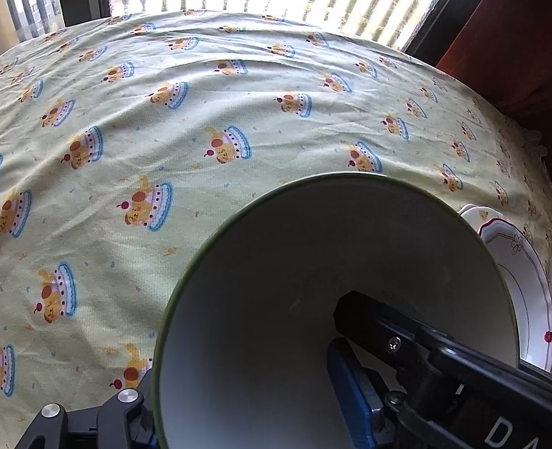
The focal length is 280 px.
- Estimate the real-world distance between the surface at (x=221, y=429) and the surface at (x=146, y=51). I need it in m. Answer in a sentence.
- The estimated distance from the surface at (x=146, y=51) to the surface at (x=221, y=429) is 0.353 m.
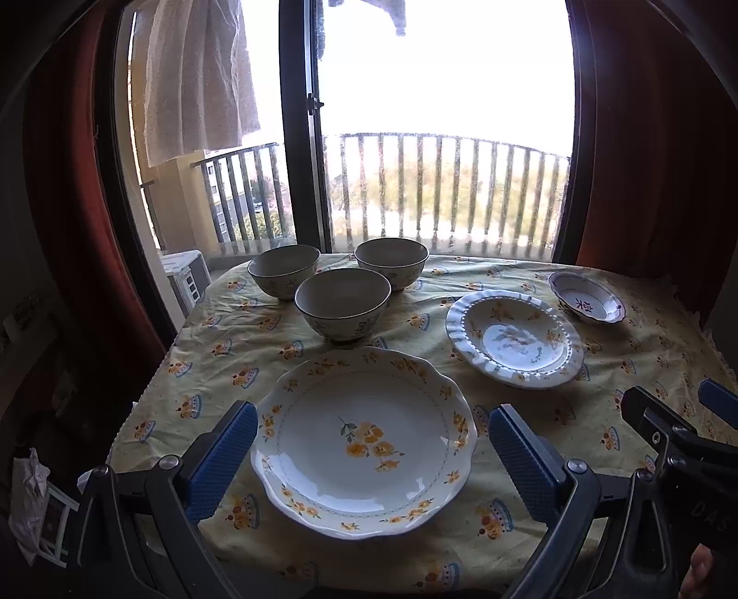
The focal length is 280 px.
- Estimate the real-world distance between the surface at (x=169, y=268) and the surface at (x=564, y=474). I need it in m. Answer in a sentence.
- The estimated distance from the surface at (x=564, y=474) to the surface at (x=169, y=268) is 1.773 m.
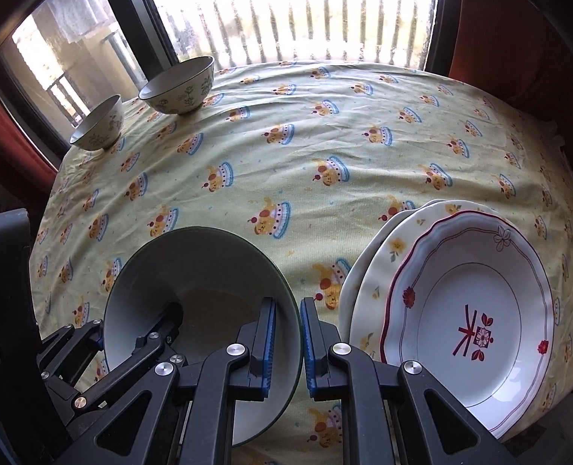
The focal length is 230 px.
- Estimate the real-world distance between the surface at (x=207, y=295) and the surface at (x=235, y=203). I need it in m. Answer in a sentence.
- The estimated distance from the surface at (x=235, y=203) to the surface at (x=207, y=295) is 0.104 m.
